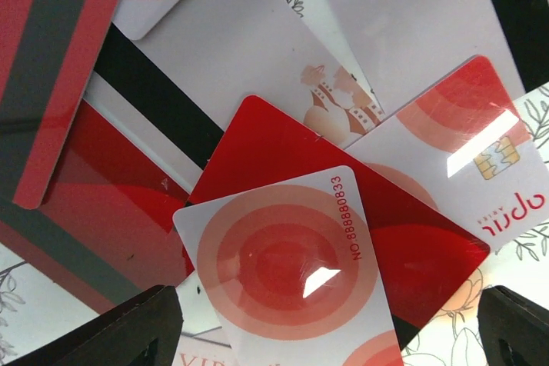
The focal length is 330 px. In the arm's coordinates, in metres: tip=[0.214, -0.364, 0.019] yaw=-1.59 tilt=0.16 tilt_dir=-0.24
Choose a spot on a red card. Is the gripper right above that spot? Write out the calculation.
Red card: at (269, 151)
Going straight down, the gripper lands at: (329, 282)
Offset right in the picture ≈ -0.017 m
Offset up in the picture ≈ 0.043 m
Picture right, in the arm's axes = (cos(yaw), sin(yaw)) = (cos(-1.59), sin(-1.59)) = (-0.019, -1.000)
Picture up, in the arm's axes = (-sin(yaw), cos(yaw)) = (1.000, -0.019)
Move = offset right × picture right + offset up × picture up = -0.017 × (-0.019, -1.000) + 0.043 × (1.000, -0.019) = (0.043, 0.016) m
Goal = tip + move = (0.214, -0.364) + (0.043, 0.016) = (0.257, -0.348) m
Length of the move = √(0.043² + 0.016²) = 0.046 m
Lined up (within 0.02 m)? 0.046 ≥ 0.02, so no
